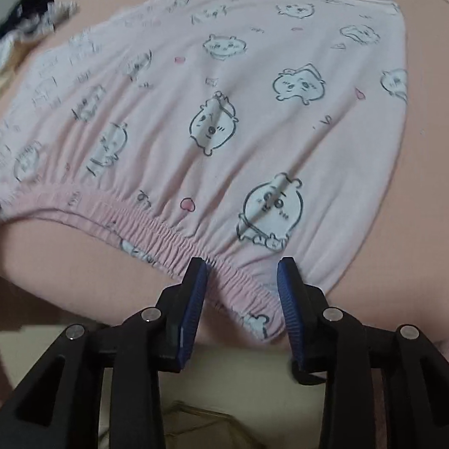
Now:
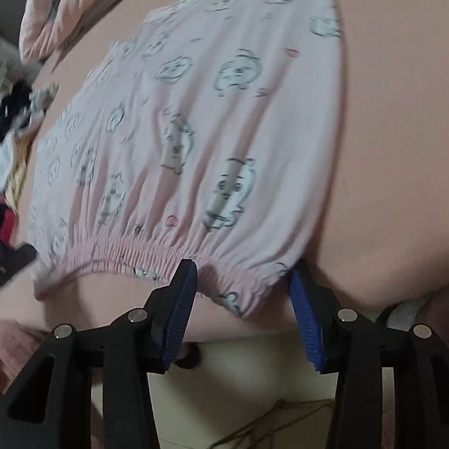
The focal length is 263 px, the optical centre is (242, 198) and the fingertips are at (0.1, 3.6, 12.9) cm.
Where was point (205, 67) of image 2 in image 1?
[263, 61]
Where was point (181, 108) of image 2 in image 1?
[227, 89]
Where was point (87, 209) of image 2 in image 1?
[75, 148]
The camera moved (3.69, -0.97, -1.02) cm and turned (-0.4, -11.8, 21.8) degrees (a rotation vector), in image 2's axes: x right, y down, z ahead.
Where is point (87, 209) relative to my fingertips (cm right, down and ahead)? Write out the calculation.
In image 1: (75, 148)
Lens distortion: too large to triangulate
Depth by eye ≈ 21.1 cm
Right of the camera ≈ -14.2 cm
Down from the camera ≈ 1.0 cm
From the fingertips = (right, down, depth) - fingertips = (-14.2, 1.0, 21.1) - (0.1, 3.6, 12.9) = (-14.3, -2.6, 8.2) cm
Between the fingers? no
